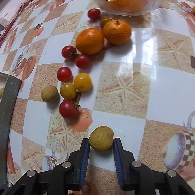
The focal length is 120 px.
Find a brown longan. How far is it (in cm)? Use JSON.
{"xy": [101, 138], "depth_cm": 11.2}
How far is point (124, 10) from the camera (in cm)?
12.2
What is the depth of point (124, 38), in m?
0.124
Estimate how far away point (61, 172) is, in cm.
6.9
